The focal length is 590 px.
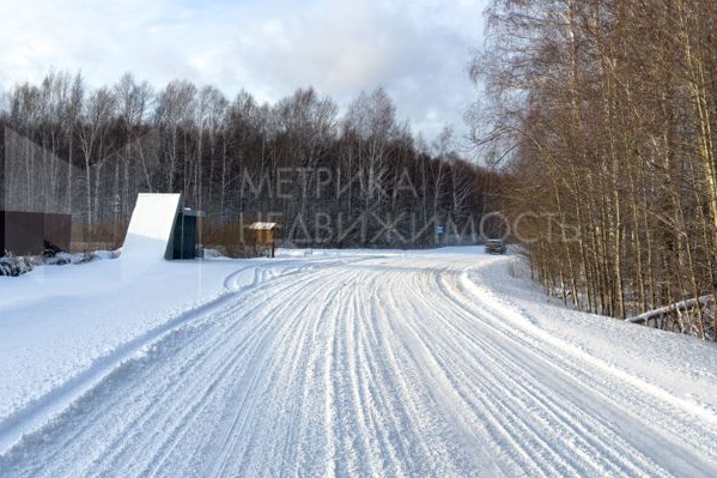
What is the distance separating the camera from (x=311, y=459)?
13.2 feet

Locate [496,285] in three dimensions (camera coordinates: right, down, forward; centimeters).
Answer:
(394, 133, 1796)

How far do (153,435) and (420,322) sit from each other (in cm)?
640

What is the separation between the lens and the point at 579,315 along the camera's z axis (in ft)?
38.4

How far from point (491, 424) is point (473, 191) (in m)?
64.0

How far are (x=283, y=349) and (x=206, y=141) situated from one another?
4582 cm

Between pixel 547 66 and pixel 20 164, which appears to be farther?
pixel 20 164

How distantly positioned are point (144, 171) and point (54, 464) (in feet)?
146

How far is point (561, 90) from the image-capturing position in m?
13.5

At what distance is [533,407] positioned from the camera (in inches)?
218

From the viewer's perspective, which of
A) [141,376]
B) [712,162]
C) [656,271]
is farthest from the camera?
[656,271]

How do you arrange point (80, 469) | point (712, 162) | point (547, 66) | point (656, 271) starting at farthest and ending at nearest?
point (547, 66) → point (656, 271) → point (712, 162) → point (80, 469)

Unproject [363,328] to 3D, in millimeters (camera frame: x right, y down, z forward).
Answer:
(39, 1383, 9335)

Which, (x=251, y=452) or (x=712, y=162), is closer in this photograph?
(x=251, y=452)

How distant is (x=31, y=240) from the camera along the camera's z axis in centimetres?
2044

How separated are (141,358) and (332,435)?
3057 mm

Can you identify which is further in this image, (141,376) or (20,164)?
(20,164)

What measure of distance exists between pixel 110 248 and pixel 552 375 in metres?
24.8

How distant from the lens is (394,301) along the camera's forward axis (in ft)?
42.8

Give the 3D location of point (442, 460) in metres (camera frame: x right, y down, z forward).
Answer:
(0.54, 1.48, 4.15)

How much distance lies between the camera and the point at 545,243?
62.5ft

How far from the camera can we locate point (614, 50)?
10311 millimetres

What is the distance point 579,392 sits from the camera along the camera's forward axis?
623cm
